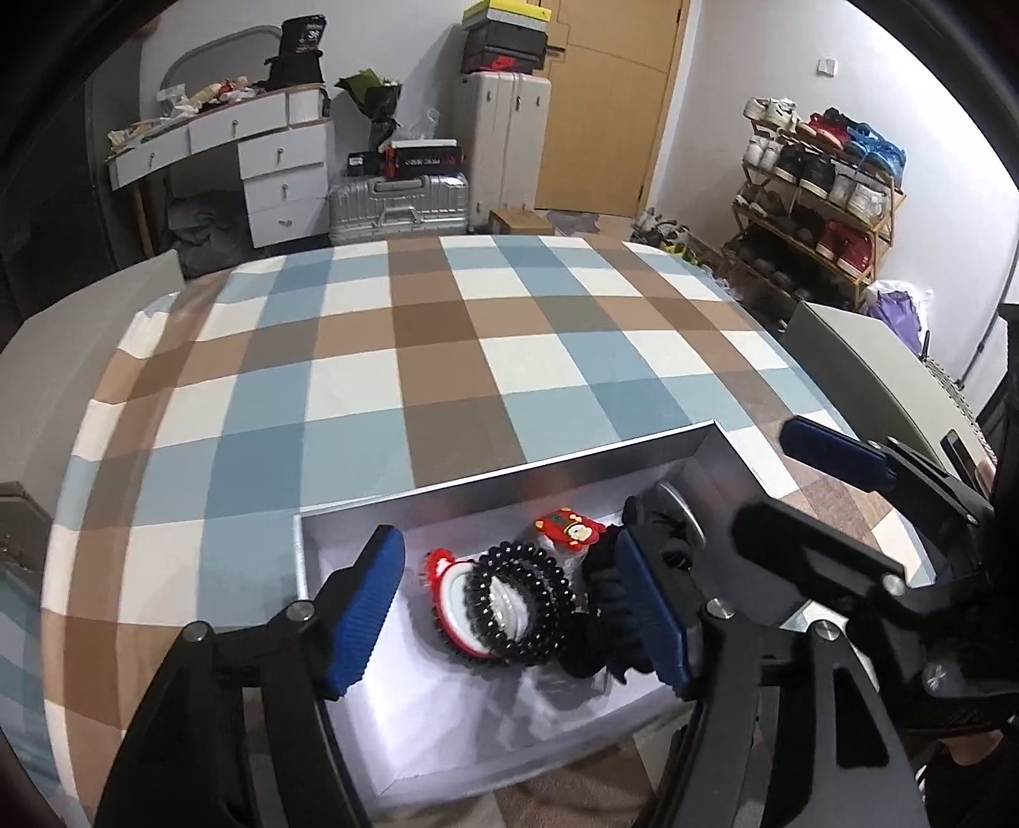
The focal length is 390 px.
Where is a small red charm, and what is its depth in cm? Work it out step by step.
Position in the image: (569, 529)
Edge pixels: (543, 516), (595, 541)
Size in the image = sqrt((595 - 543)^2 + (541 - 516)^2) = 58 px
Actual size ≈ 2.5 cm
Depth = focal length * actual size / size in the image = 390 * 2.5 / 58 = 16.8 cm
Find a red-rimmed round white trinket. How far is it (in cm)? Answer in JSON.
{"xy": [446, 590], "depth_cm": 13.9}
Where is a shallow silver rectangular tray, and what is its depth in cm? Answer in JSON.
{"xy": [510, 475], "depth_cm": 13.8}
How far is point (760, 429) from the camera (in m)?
0.266
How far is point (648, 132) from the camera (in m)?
1.639
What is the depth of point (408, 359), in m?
0.270
